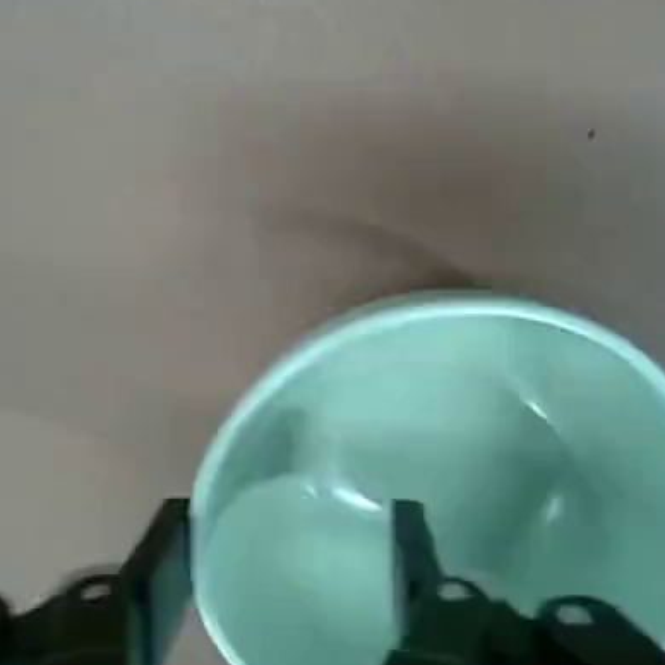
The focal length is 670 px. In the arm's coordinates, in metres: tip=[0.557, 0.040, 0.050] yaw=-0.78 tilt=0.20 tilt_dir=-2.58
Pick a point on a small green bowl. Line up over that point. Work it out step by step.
Small green bowl: at (499, 446)
Going straight down, the gripper lands at: (306, 466)
Error right in the picture ≈ 0.053 m
Error up in the picture ≈ 0.006 m
Picture right, in the arm's axes = (cos(yaw), sin(yaw)) = (cos(-0.78), sin(-0.78)) = (0.711, -0.703)
Picture up, in the arm's axes = (-sin(yaw), cos(yaw)) = (0.703, 0.711)
Move = error right * picture right + error up * picture up = 0.053 * (0.711, -0.703) + 0.006 * (0.703, 0.711) = (0.042, -0.033) m
New position = tip + move = (0.557, 0.040) + (0.042, -0.033) = (0.599, 0.007) m
Length of the move = sqrt(0.042^2 + (-0.033)^2) = 0.053 m
Already lined up (within 0.02 m)? 0.053 >= 0.02, so no
